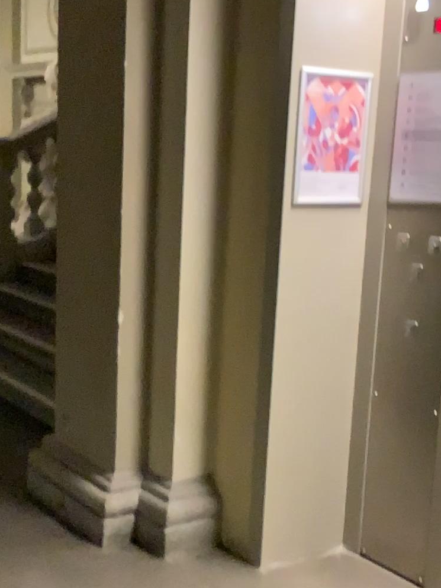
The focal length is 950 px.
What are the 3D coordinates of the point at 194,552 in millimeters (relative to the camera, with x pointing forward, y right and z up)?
(3498, -96, -964)

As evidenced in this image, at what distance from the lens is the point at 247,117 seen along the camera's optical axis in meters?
3.42

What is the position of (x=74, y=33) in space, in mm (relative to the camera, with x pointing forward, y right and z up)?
(3567, -540, 965)

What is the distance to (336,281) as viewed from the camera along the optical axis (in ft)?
11.3

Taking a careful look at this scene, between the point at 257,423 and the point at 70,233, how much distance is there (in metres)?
1.04

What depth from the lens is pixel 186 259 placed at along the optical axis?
136 inches

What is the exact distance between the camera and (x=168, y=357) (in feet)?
11.6

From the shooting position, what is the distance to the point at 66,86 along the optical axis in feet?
11.8

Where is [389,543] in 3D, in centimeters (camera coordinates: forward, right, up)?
(346, 62, -92)

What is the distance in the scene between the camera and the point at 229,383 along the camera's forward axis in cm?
353

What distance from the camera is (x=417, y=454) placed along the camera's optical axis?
3310mm

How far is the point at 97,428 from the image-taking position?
3687 mm

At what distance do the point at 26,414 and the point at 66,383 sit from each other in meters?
1.22

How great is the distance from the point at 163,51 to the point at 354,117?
72cm

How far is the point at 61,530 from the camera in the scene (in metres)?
3.69

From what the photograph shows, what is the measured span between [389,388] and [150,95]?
53.9 inches
